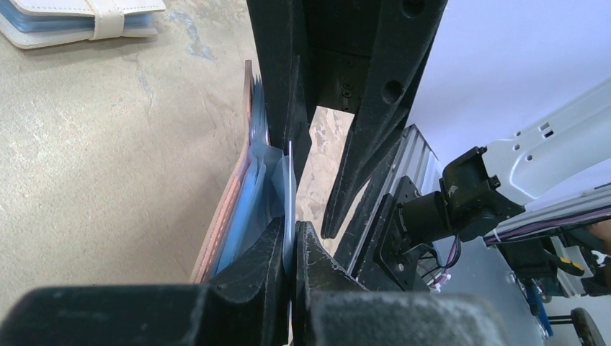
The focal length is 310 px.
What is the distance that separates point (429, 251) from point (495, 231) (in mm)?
329

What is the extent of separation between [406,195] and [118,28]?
0.414 m

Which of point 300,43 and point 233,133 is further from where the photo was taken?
point 233,133

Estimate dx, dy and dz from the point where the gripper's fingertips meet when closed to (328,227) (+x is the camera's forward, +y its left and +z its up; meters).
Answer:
(0.011, -0.017, -0.003)

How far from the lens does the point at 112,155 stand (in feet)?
0.688

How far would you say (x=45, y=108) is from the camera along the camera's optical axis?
192 millimetres

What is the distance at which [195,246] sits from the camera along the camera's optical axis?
22.5cm

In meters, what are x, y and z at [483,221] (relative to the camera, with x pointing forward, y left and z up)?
(0.344, -0.194, -0.053)

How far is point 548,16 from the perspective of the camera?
493 mm

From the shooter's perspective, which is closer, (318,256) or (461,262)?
(318,256)

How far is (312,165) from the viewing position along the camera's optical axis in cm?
36.6

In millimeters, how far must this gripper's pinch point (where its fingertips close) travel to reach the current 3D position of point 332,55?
83

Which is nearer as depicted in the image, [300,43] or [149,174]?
[300,43]

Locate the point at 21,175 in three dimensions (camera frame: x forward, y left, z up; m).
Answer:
(0.171, 0.160, -0.001)

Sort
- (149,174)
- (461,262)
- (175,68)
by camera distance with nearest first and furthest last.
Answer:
(149,174), (175,68), (461,262)

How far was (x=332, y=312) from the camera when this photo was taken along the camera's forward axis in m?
0.031

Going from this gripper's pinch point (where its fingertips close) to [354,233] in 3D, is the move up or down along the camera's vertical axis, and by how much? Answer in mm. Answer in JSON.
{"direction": "down", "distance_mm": 46}

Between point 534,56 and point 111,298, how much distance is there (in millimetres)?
675

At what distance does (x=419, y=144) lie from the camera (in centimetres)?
65.6

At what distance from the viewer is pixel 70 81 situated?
0.209m

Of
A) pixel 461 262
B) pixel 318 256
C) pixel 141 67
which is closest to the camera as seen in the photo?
pixel 318 256

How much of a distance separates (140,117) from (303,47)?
0.160 meters

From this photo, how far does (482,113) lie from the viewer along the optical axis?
1.997ft

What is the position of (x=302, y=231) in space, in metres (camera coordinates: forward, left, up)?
(0.122, 0.003, -0.022)

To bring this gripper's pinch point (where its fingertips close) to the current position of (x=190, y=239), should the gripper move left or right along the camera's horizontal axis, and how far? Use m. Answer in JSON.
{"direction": "left", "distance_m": 0.079}

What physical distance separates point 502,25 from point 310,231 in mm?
586

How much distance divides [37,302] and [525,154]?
1.209 ft
